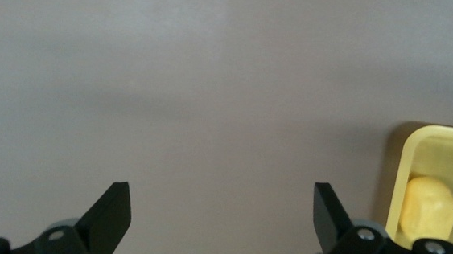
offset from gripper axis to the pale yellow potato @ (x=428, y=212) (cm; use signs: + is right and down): [+25.0, +12.2]
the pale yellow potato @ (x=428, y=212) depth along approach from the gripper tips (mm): 225
